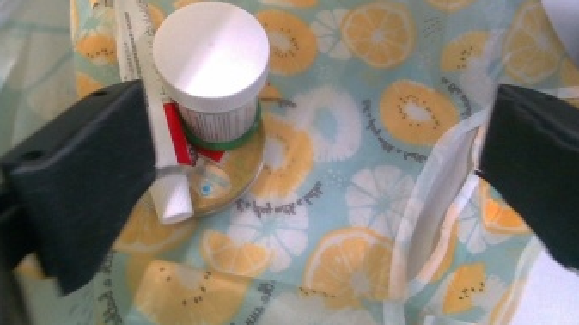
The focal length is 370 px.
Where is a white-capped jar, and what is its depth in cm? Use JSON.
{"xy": [210, 42], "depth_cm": 13.8}
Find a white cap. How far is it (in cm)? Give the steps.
Pixel: (169, 190)
Edge pixels: (165, 174), (179, 220)
Span in the image = √((179 − 165)² + (220 − 174)²) = 48 px
Actual span ≈ 1.9 cm
Distance = focal length × actual span / span in the image = 370 × 1.9 / 48 = 14.6 cm
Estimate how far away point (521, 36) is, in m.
0.214
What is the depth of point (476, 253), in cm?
18.8
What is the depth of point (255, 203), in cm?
18.8
